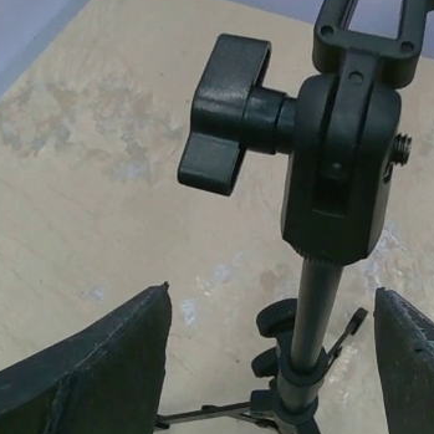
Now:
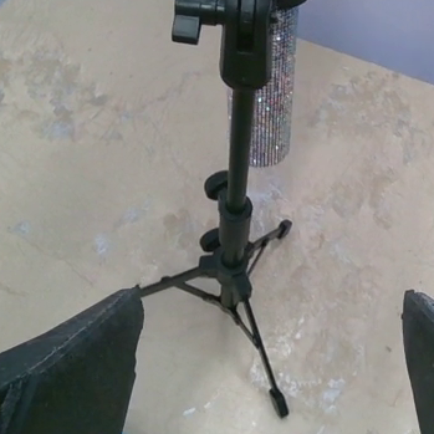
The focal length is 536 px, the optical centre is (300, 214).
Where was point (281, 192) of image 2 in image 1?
[397, 238]
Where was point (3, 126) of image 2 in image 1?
[70, 169]
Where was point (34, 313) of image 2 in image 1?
hidden
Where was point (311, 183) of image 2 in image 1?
[431, 226]
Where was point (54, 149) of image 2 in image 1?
[128, 195]
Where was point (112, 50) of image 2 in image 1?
[187, 74]
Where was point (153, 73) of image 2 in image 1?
hidden
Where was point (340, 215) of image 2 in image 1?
out of view
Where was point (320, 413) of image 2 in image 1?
out of view
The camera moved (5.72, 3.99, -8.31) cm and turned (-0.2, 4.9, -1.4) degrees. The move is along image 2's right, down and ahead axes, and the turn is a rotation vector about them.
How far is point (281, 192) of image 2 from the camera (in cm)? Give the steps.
In image 1: (397, 238)
Lens distortion: small
With the camera's turn undone = (397, 238) rotated by (0.2, -4.9, 1.4) degrees = (350, 238)
Disparity in x = 350 - 281 = 69 px
Pixels from centre = 350 - 300 = 50 px
Depth = (focal length * move right - pixels from centre * move ahead) / disparity = (536 * 5.72 - 50 * (-8.31)) / 69 = (3065.92 - (-415.5)) / 69 = 3481.42 / 69 = 50.5 cm
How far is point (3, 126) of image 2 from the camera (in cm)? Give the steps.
In image 1: (70, 169)
Lens distortion: small
With the camera's turn undone = (70, 169) rotated by (0.2, -4.9, 1.4) degrees = (15, 159)
Disparity in y = 159 - 126 = 33 px
Pixels from centre = 159 - 214 = -55 px
Depth = (focal length * move down - pixels from centre * move ahead) / disparity = (536 * 3.99 - (-55) * (-8.31)) / 33 = (2138.64 - 457.05) / 33 = 1681.59 / 33 = 51.0 cm
